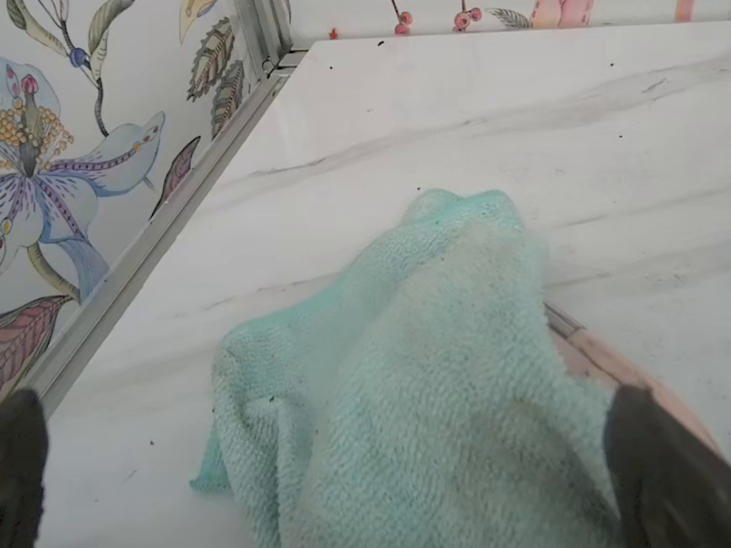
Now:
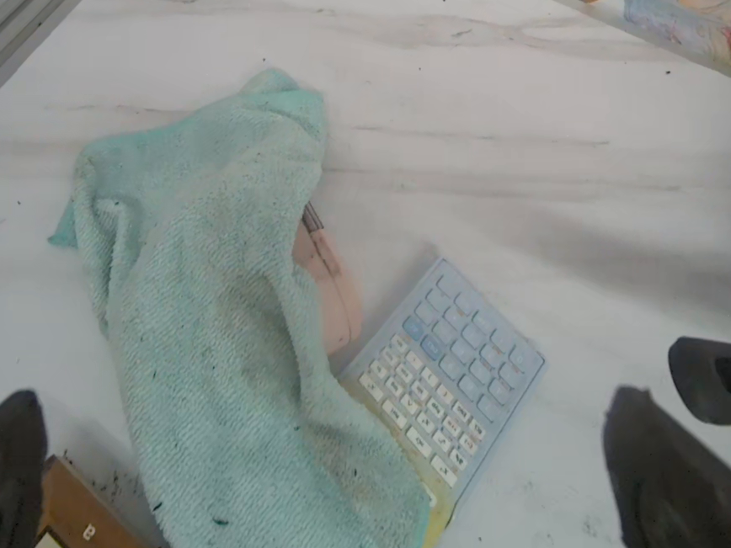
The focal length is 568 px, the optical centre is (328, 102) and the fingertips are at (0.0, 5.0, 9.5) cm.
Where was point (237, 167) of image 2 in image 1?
[421, 274]
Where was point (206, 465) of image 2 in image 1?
out of view
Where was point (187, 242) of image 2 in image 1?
[375, 398]
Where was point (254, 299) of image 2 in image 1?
[516, 459]
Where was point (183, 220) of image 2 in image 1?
[360, 367]
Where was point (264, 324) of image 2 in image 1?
[551, 509]
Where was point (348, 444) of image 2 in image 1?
out of view
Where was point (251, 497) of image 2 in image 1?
out of view
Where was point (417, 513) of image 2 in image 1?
out of view
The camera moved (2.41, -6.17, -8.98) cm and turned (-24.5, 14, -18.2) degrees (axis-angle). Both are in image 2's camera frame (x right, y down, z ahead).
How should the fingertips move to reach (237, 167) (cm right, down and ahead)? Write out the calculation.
Match in image 1: (421, 274)
Lens distortion: small
Corrected for the turn = (421, 274) rotated by (24.5, -14, 18.2) degrees = (263, 26)
Disparity in y = 26 - 167 = -141 px
Pixels from centre = 26 - 102 = -76 px
Depth = (focal length * move down - pixels from centre * move ahead) / disparity = (568 * (-6.17) - (-76) * (-8.98)) / (-141) = (-3504.56 - 682.48) / (-141) = -4187.04 / (-141) = 29.7 cm
Right of the camera ≈ -4.7 cm
Down from the camera ≈ 3.2 cm
Offset = (right, down, depth) - fingertips = (-4.7, 3.2, 29.7) - (0.0, 5.0, 9.5) = (-4.7, -1.8, 20.2) cm
Between the fingers? no
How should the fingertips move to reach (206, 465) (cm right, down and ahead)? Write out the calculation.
Match in image 1: out of view, so can't triangulate
Depth ≈ 23.7 cm
Right of the camera ≈ -5.1 cm
Down from the camera ≈ 14.2 cm
Offset = (right, down, depth) - fingertips = (-5.1, 14.2, 23.7) - (0.0, 5.0, 9.5) = (-5.1, 9.2, 14.2) cm
Between the fingers? no
